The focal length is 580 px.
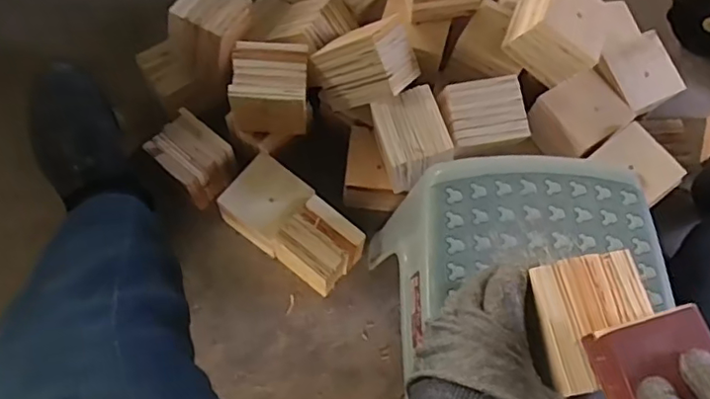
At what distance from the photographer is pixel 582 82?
2.545ft

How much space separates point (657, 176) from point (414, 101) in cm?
31.8

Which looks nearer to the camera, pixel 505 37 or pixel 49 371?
pixel 49 371

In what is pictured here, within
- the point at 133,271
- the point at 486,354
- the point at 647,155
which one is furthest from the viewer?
the point at 647,155

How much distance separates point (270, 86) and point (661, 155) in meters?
0.496

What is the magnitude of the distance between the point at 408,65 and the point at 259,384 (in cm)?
46.6

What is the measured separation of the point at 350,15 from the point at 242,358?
49.7cm

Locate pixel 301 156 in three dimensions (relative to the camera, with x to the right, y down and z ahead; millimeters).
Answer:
(-104, -83, 1114)

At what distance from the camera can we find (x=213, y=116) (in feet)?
2.767

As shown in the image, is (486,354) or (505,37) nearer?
(486,354)

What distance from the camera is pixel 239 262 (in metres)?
0.839

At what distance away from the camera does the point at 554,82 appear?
2.545 feet

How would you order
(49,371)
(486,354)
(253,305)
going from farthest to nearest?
1. (253,305)
2. (486,354)
3. (49,371)

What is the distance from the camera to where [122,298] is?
45.7 cm

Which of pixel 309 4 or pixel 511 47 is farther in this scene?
pixel 309 4

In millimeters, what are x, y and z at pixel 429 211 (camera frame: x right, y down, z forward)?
(70, 12, 540)

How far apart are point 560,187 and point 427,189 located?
4.95 inches

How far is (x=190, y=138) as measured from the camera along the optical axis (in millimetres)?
815

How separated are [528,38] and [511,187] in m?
0.270

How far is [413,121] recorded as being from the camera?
71.5 centimetres

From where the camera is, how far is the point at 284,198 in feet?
2.544

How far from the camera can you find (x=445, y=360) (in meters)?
0.416

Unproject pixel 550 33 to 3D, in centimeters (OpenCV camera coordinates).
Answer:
(23.9, -20.4, 70.8)
